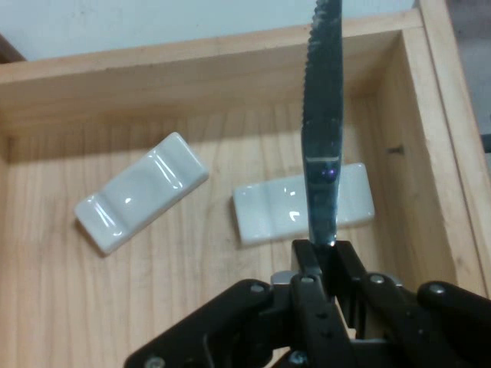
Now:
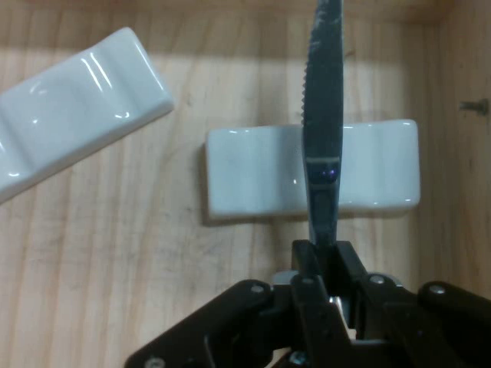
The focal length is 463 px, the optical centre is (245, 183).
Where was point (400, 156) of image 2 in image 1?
[358, 186]
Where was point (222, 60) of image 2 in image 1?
[235, 140]
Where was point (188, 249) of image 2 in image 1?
[231, 266]
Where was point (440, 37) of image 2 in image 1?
[377, 103]
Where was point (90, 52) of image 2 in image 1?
[154, 150]
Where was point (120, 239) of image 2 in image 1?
[187, 266]
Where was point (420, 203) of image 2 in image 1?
[379, 215]
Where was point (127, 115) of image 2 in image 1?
[181, 186]
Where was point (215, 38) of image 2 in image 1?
[229, 127]
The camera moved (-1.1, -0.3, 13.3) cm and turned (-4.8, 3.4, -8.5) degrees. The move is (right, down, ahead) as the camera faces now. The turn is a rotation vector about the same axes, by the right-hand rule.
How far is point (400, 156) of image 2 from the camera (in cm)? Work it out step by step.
Match in image 1: (358, 186)
Lens distortion: small
Corrected for the turn = (358, 186) rotated by (4.8, -3.4, 8.5) degrees = (331, 162)
Disparity in x = 331 - 400 = -69 px
Pixels from centre = 331 - 245 = 86 px
Depth = (focal length · move right - pixels from centre · move ahead) / disparity = (463 · (-1.1) - 86 · 13.3) / (-69) = (-509.3 - 1143.8) / (-69) = -1653.1 / (-69) = 24.0 cm
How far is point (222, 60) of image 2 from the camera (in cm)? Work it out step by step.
Match in image 1: (235, 140)
Lens distortion: small
Corrected for the turn = (235, 140) rotated by (4.8, -3.4, 8.5) degrees = (217, 97)
Disparity in y = 97 - 60 = 37 px
Pixels from centre = 97 - 183 = -86 px
Depth = (focal length · move down - pixels from centre · move ahead) / disparity = (463 · (-0.3) - (-86) · 13.3) / 37 = (-138.9 - (-1143.8)) / 37 = 1004.9 / 37 = 27.2 cm
